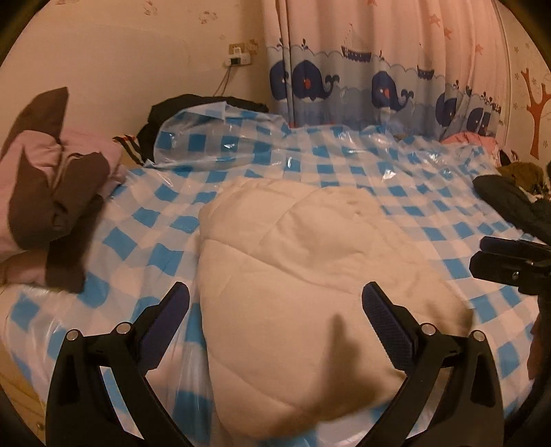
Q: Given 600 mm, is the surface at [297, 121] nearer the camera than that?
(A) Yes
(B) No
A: B
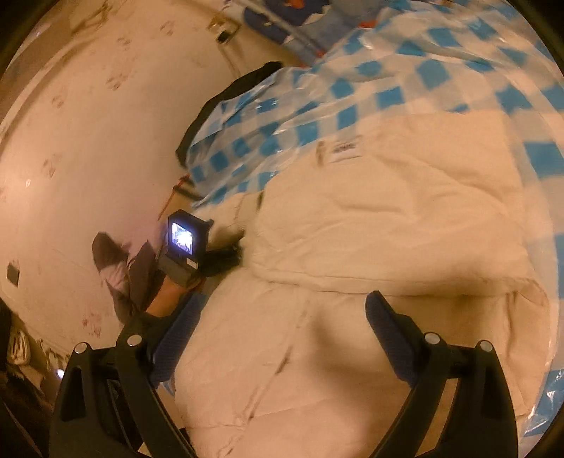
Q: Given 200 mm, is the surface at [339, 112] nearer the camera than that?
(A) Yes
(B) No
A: B
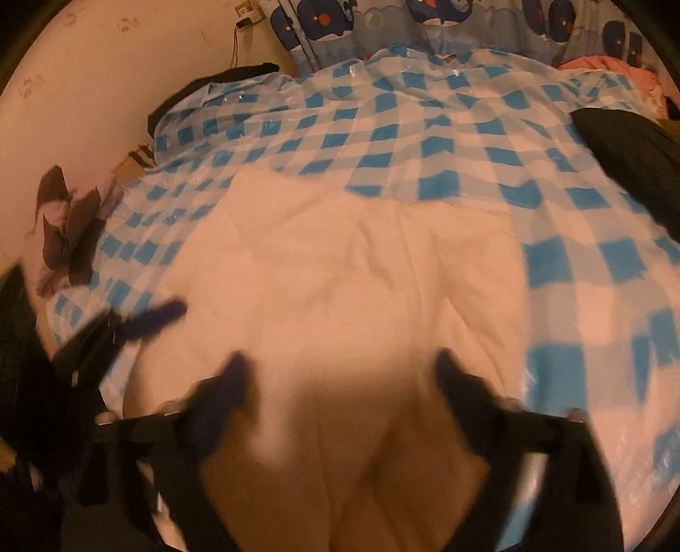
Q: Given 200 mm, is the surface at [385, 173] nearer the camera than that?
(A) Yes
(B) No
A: B
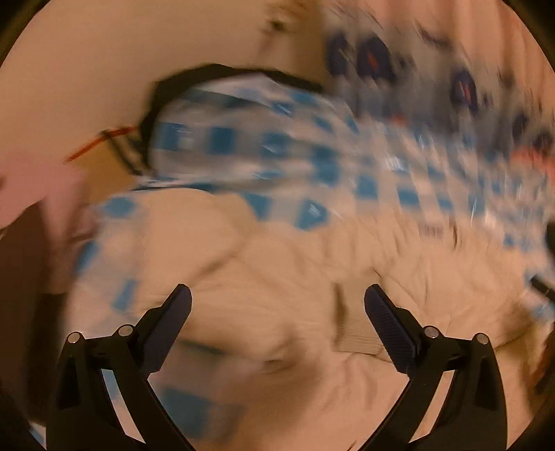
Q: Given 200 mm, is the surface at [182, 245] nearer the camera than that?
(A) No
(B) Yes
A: A
